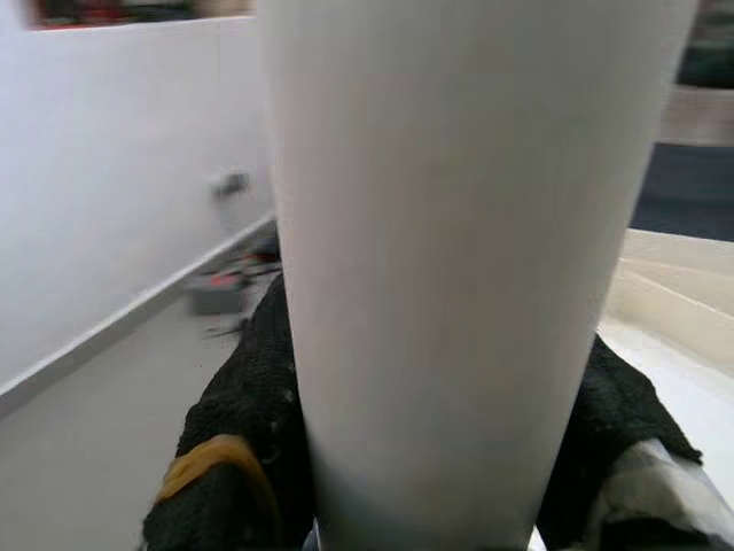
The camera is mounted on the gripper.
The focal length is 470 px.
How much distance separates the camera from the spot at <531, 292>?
Estimated at 5.2 cm.
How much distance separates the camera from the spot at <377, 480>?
Estimated at 5.6 cm.
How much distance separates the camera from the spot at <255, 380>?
Estimated at 6.2 cm.
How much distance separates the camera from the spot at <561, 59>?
Estimated at 4.3 cm.
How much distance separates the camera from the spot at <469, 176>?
Estimated at 4.8 cm.
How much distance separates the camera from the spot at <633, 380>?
Estimated at 6.5 cm.
